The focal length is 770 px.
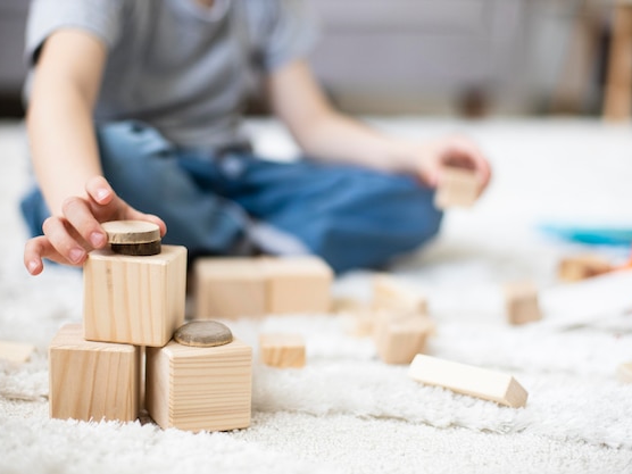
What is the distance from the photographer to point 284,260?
0.83 m

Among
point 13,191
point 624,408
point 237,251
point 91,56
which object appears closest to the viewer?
point 624,408

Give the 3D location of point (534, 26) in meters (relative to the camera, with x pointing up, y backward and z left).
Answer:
(0.76, -2.77, -0.79)

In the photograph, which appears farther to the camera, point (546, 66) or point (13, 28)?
point (546, 66)

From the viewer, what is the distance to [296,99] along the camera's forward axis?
1.08 metres

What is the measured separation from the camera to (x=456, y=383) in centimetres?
55

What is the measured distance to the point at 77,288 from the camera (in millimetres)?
793

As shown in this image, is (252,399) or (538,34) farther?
(538,34)

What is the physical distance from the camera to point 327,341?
2.19ft

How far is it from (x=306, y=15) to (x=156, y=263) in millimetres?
708

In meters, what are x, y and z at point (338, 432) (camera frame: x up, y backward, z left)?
(-0.13, -0.50, -0.01)

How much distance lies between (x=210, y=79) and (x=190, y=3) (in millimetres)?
94

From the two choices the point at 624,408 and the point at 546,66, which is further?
the point at 546,66

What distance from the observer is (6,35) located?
2.10m

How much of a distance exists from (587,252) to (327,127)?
1.30 feet

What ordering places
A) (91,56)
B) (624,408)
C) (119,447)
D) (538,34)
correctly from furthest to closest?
1. (538,34)
2. (91,56)
3. (624,408)
4. (119,447)

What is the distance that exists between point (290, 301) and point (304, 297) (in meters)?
0.01

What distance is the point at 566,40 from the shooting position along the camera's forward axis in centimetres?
305

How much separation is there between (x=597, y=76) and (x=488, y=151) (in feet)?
4.51

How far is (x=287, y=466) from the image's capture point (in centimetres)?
43

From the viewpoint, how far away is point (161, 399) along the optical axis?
0.48 metres

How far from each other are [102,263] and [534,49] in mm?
2630

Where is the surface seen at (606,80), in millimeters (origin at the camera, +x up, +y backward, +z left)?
(628, -3078, -1163)
